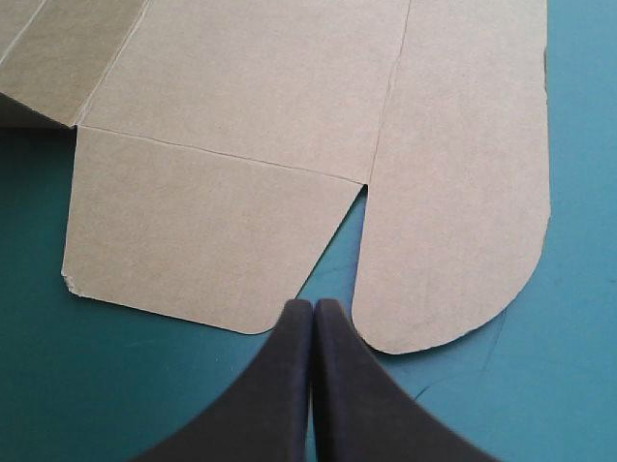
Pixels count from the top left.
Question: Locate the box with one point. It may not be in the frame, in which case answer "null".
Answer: (241, 143)

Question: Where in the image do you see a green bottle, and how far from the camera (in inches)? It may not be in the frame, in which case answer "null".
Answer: null

